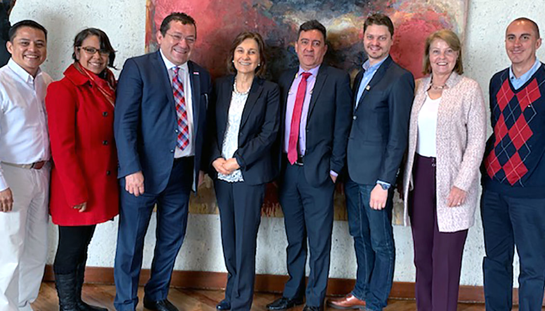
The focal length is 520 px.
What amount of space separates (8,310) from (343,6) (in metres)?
2.61

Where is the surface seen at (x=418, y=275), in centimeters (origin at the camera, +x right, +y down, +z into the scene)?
(82, 67, 289)

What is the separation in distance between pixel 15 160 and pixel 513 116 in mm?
2597

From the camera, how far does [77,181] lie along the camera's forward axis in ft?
8.90

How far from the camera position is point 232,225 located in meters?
3.02

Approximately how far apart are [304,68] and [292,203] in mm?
817

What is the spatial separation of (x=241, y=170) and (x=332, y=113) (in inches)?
24.5

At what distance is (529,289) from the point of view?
2.79 metres

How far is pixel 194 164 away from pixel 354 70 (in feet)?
3.98

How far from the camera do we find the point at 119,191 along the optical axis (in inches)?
116

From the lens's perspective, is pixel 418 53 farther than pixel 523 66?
Yes

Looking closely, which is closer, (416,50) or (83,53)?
(83,53)

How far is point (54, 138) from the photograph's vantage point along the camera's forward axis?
269 centimetres

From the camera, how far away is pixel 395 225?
11.5 feet

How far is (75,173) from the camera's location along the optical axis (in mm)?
2709

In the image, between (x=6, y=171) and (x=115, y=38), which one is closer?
(x=6, y=171)

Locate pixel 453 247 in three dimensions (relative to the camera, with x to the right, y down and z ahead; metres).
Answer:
(0.95, 0.48, 2.71)

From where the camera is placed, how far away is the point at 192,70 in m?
3.02

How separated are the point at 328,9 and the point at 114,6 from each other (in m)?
1.41

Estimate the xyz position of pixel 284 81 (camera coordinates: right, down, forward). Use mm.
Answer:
(73, -452, 3162)

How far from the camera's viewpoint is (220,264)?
3.62 meters
